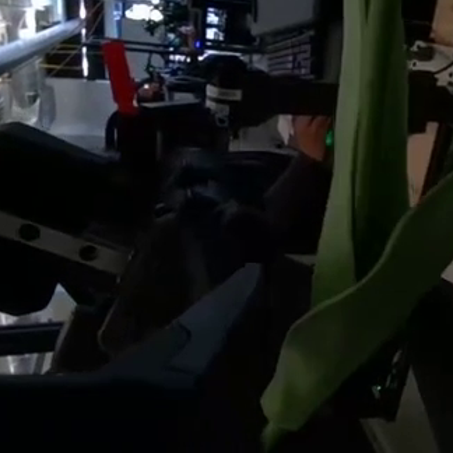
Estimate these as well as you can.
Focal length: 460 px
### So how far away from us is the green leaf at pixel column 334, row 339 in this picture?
0.082 metres

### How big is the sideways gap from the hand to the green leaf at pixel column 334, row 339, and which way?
Left: 0.003 metres

